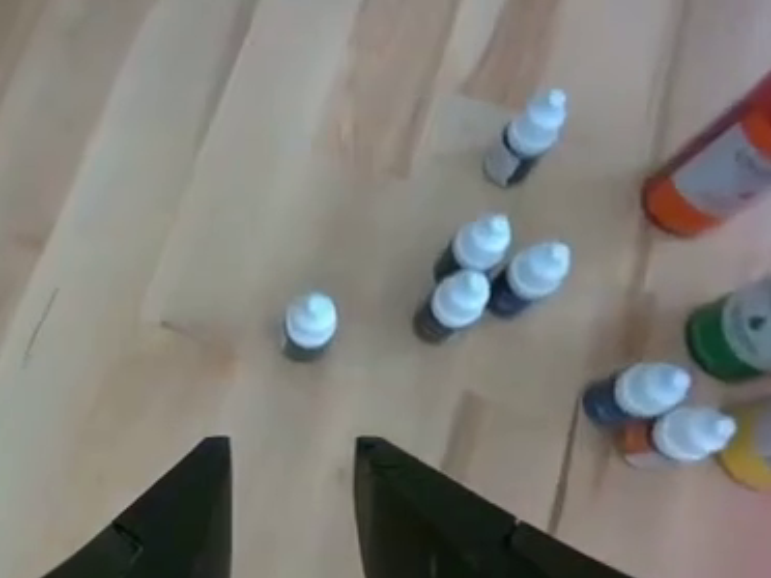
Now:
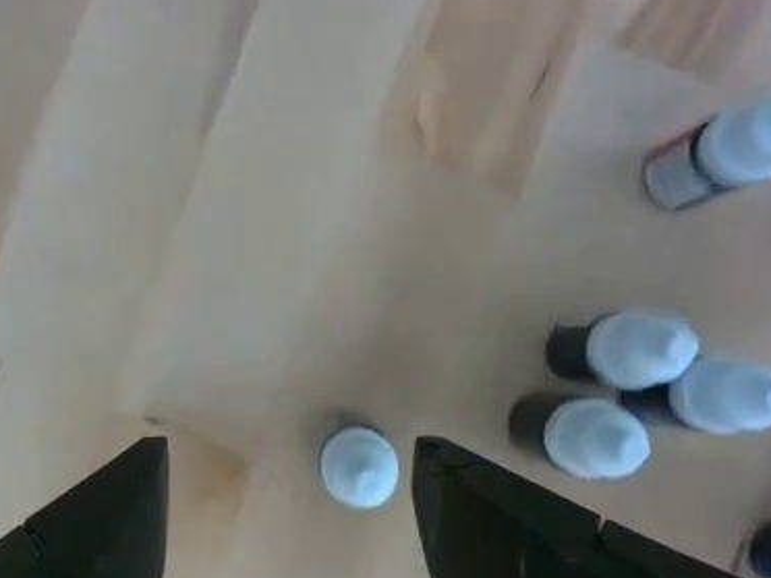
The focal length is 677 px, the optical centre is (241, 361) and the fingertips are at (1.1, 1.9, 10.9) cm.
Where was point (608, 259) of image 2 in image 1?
[467, 216]
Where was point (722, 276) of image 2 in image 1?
[541, 226]
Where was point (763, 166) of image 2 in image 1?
[544, 139]
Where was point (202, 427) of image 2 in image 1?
[202, 328]
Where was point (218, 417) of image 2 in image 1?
[212, 321]
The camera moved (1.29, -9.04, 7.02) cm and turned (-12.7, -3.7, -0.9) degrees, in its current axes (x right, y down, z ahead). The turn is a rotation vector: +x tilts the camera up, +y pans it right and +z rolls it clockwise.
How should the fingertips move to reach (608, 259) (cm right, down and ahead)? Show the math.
In image 1: (467, 216)
Lens distortion: small
Corrected for the turn = (467, 216) rotated by (12.7, 3.7, 0.9) degrees = (541, 47)
Shift in y = 47 - 259 = -212 px
Pixels from centre = 47 - 361 = -314 px
Depth = (focal length * move down - pixels from centre * move ahead) / shift = (677 * (-9.04) - (-314) * 7.02) / (-212) = (-6120.08 - (-2204.28)) / (-212) = -3915.8 / (-212) = 18.5 cm
Right of the camera = (x - centre x) * depth / focal length = (608 - 241) * 18.5 / 677 = 10.0 cm
Down from the camera = (y - centre y) * depth / focal length = (259 - 361) * 18.5 / 677 = -2.8 cm
From the fingertips = (right, down, depth) - fingertips = (10.0, -2.8, 18.5) - (1.1, 1.9, 10.9) = (8.9, -4.7, 7.6) cm
Between the fingers? no
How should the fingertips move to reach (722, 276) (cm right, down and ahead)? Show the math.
In image 1: (541, 226)
Lens distortion: small
Corrected for the turn = (541, 226) rotated by (12.7, 3.7, 0.9) degrees = (623, 58)
Shift in y = 58 - 276 = -218 px
Pixels from centre = 58 - 361 = -303 px
Depth = (focal length * move down - pixels from centre * move ahead) / shift = (677 * (-9.04) - (-303) * 7.02) / (-218) = (-6120.08 - (-2127.06)) / (-218) = -3993.02 / (-218) = 18.3 cm
Right of the camera ≈ 13.2 cm
Down from the camera ≈ -2.3 cm
From the fingertips = (right, down, depth) - fingertips = (13.2, -2.3, 18.3) - (1.1, 1.9, 10.9) = (12.1, -4.2, 7.4) cm
Between the fingers? no
